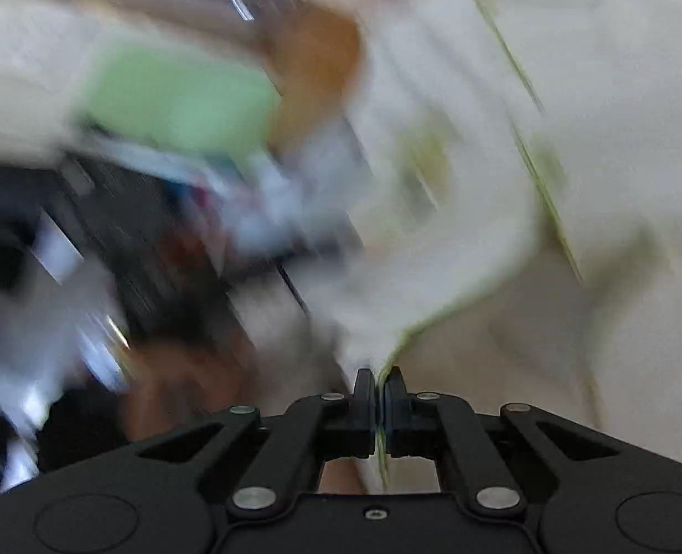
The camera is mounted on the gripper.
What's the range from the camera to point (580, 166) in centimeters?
19.9 cm

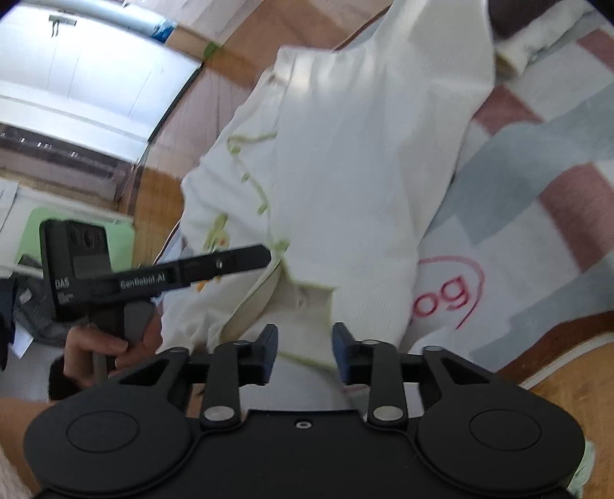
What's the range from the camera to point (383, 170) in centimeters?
26.5 cm

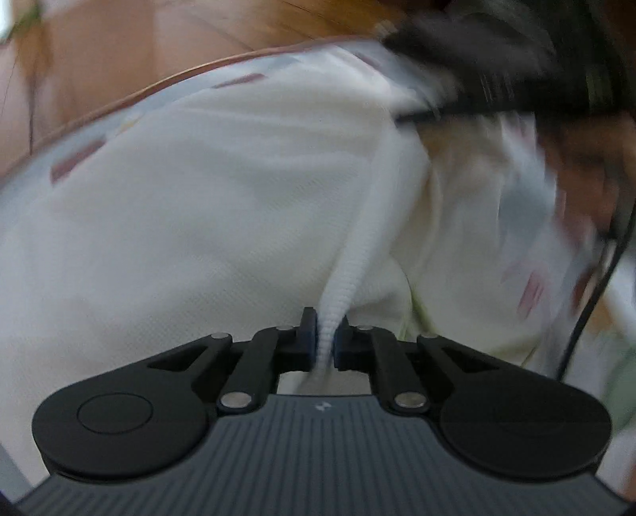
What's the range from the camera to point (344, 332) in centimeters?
10.9 cm

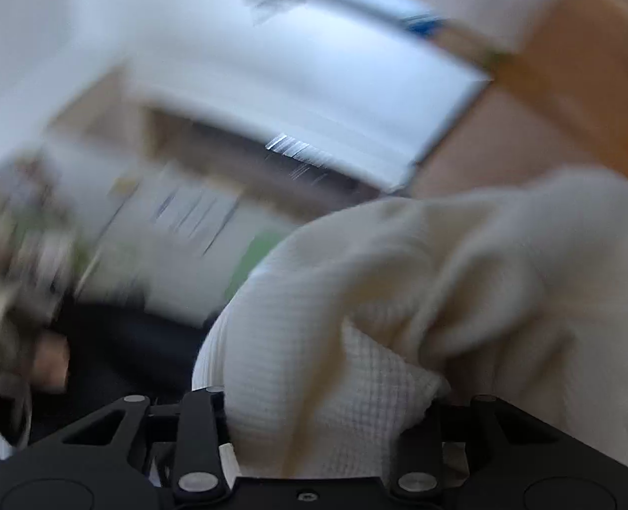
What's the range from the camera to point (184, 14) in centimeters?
147.2 cm

